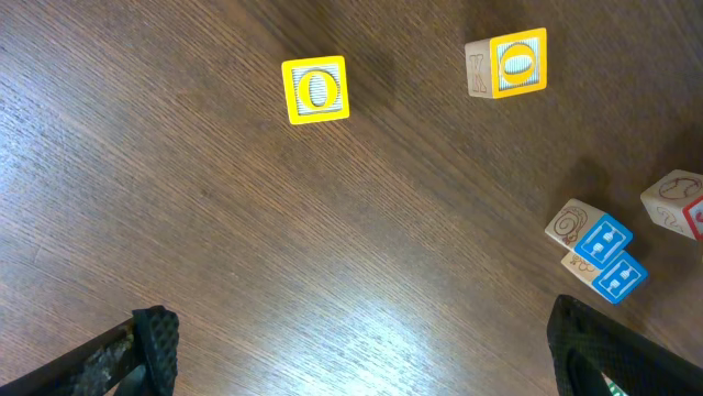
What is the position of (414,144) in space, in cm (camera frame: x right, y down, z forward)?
(3.9, -3.4, 22.2)

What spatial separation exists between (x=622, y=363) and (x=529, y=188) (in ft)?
0.637

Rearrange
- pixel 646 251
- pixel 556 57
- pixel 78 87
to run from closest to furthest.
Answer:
pixel 78 87 < pixel 556 57 < pixel 646 251

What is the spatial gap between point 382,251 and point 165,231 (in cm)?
14.0

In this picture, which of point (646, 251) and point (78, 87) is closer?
point (78, 87)

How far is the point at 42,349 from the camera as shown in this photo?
23.7 cm

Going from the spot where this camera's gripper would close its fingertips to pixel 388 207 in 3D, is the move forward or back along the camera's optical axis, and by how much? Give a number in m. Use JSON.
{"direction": "forward", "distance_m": 0.138}

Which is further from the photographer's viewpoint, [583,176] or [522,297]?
[522,297]

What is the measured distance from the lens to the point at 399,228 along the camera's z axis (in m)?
0.239

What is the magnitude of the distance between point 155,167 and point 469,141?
191 millimetres

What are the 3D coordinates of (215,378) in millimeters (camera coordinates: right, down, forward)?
(-100, 132, 260)

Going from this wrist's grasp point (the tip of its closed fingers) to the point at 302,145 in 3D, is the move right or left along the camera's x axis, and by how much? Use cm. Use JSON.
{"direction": "left", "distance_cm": 2.9}

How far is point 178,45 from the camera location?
7.46 inches

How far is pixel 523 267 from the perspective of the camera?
0.260 m

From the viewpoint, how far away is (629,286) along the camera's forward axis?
23.8 cm

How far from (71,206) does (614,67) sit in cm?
34.2

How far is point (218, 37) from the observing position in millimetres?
190

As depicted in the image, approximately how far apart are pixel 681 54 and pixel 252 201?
285mm

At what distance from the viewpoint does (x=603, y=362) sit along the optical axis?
0.223ft

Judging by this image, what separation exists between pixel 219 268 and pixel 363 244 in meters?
0.096

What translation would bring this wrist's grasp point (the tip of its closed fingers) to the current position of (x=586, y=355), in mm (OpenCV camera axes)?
(50, -1, -22)

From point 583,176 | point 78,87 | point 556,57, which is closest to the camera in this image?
point 78,87

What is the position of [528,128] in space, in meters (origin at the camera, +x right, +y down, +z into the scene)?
(0.113, -0.045, 0.227)

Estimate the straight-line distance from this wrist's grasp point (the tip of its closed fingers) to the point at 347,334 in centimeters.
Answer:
17.8

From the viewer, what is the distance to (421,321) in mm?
265

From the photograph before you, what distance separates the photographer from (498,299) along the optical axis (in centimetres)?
26.6

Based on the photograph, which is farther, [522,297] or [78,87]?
[522,297]
